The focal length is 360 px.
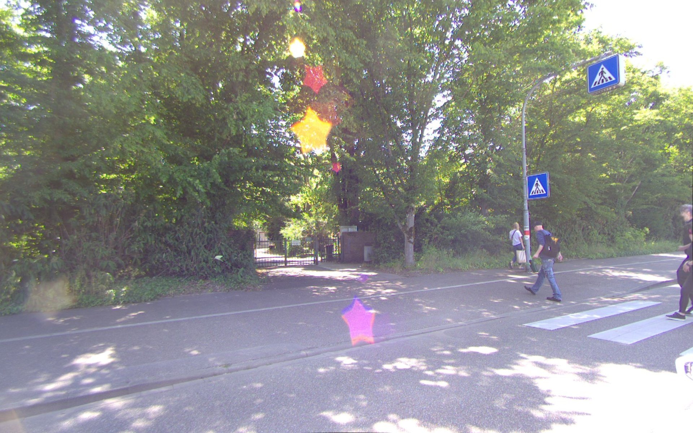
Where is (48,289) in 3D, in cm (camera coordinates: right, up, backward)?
(-575, -130, -679)

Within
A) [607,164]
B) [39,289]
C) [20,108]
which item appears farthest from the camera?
[607,164]

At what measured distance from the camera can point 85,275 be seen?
27.3 ft

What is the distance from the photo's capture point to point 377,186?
42.2 ft

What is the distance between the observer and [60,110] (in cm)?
881

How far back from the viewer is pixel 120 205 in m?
8.62

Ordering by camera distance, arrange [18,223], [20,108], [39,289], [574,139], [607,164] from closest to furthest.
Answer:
[39,289] < [18,223] < [20,108] < [574,139] < [607,164]

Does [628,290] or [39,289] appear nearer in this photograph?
[39,289]

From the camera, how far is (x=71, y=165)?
26.1ft

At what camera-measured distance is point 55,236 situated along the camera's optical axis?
369 inches

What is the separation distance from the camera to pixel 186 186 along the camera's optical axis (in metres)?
8.09

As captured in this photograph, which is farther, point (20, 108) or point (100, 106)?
point (20, 108)

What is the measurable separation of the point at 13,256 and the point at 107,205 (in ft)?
6.90

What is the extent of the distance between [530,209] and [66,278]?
17476mm

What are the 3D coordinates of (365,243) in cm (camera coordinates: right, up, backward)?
(70, -100, -1493)

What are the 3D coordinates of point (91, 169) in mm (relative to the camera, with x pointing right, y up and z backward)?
(-6249, 1156, -8629)

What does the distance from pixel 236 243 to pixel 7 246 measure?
5.79m

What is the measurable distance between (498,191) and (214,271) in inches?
449

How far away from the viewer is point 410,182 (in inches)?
482

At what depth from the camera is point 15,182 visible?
7698mm

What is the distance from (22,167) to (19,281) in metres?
3.47

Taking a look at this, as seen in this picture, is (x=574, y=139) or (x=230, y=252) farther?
(x=574, y=139)

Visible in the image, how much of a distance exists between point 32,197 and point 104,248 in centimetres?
165
